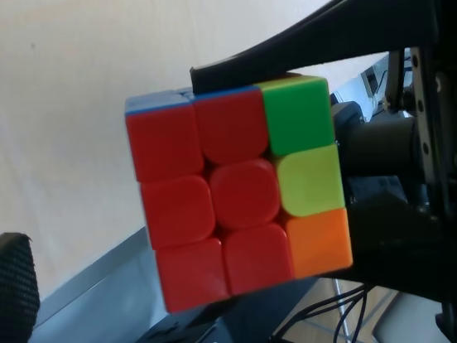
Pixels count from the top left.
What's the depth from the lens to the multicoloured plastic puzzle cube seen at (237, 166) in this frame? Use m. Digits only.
0.136
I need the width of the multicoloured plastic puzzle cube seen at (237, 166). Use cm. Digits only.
5.4
